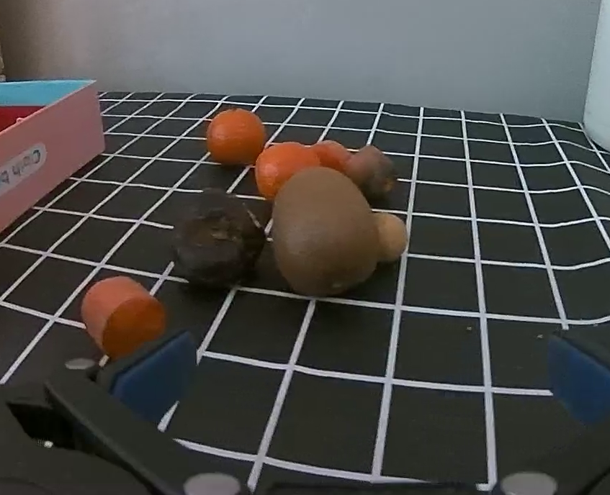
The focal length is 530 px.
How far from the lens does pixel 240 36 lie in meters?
0.521

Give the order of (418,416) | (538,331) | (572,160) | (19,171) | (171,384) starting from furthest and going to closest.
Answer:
(572,160), (19,171), (538,331), (418,416), (171,384)

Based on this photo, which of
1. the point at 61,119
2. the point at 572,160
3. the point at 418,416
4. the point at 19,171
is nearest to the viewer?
the point at 418,416

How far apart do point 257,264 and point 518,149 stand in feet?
0.798

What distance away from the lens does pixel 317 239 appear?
22.2cm

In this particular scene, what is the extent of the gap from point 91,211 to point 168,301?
0.111 metres

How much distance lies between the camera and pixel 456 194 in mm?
330

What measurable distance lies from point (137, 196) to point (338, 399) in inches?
8.03

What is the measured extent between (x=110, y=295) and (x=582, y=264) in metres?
0.227

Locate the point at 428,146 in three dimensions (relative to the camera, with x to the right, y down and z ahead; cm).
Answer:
(9.5, -7.8, 40.0)

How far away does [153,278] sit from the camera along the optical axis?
10.15 inches

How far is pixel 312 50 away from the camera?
1.671ft

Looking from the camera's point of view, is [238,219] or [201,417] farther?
[238,219]

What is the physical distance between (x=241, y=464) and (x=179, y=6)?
49.3cm

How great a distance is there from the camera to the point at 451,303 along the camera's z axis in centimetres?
23.7

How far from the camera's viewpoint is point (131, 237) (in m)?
0.290

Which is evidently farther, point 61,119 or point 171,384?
point 61,119

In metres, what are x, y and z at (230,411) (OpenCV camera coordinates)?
(-0.028, 0.059, 0.187)

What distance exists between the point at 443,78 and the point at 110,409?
48.3cm

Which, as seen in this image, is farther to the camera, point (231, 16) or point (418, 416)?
point (231, 16)

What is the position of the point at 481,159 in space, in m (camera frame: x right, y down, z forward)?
(0.131, -0.065, 0.380)

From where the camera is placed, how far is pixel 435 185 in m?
0.342

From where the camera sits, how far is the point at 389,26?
47.9cm
